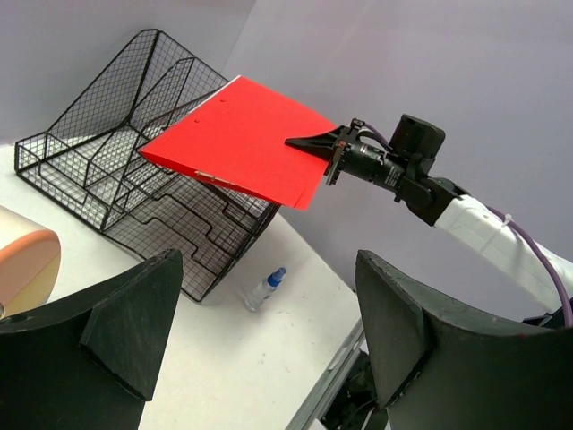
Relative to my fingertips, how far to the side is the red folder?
7.5 centimetres left
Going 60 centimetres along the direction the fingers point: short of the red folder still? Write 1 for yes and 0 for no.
0
